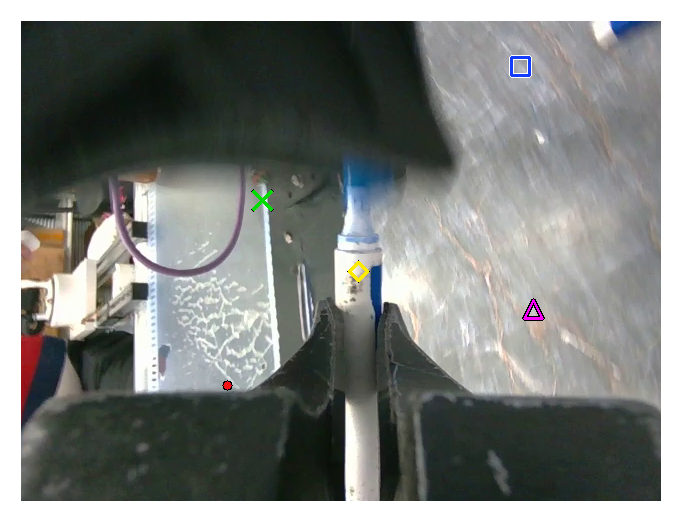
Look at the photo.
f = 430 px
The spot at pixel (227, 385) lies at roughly 50 cm from the camera.
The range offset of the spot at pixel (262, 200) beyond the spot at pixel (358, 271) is 34 cm.
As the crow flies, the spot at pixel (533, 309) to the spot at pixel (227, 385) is 37 cm.
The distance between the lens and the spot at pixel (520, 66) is 25 cm.
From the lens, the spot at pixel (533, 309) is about 23 cm away.
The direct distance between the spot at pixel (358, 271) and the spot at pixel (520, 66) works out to 20 cm.
